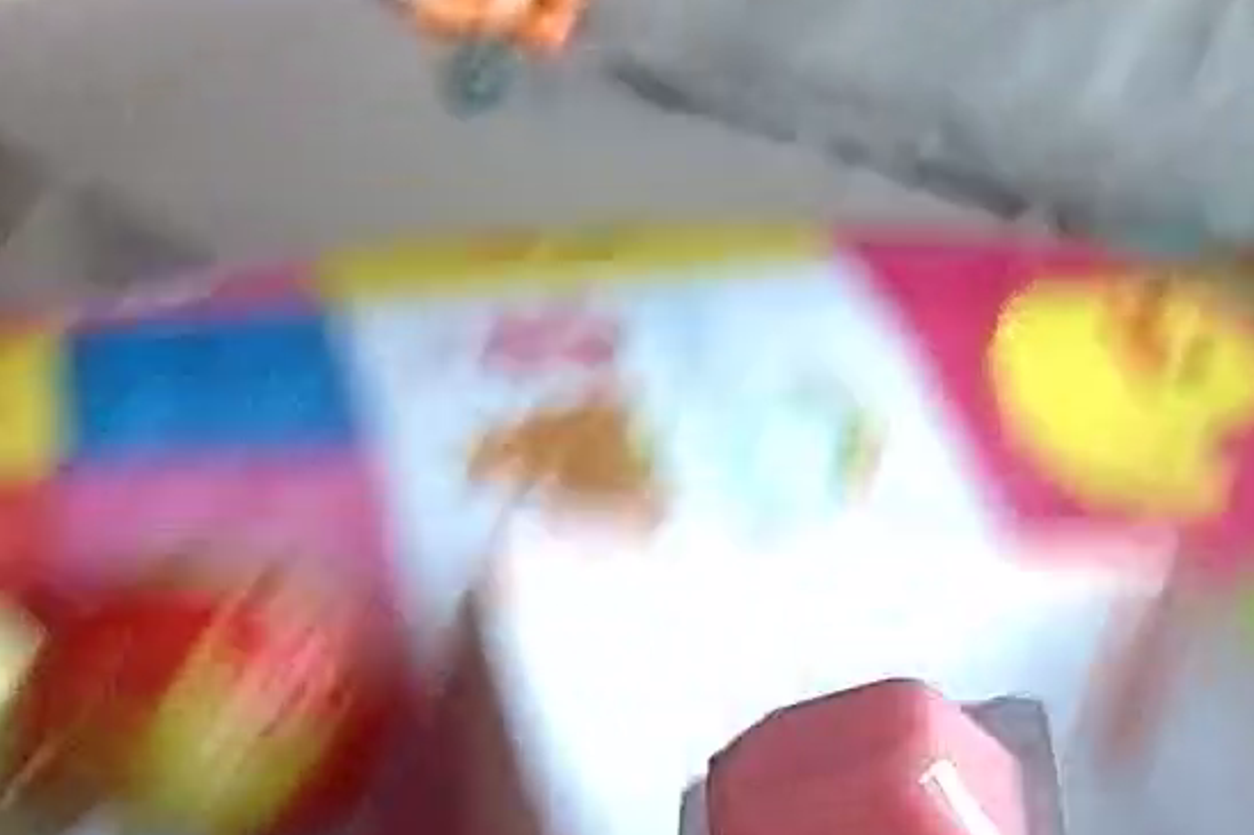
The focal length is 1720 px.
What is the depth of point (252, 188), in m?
1.10
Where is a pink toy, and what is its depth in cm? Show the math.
Location: (875, 772)
Edges: (705, 787), (1021, 799)
Apparent size = √((1021 - 705)² + (799 - 787)²) = 316 px
Physical size ≈ 2.8 cm
Depth = focal length × physical size / apparent size = 1720 × 2.8 / 316 = 15.2 cm
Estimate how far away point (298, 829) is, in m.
0.35
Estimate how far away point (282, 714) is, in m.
0.34
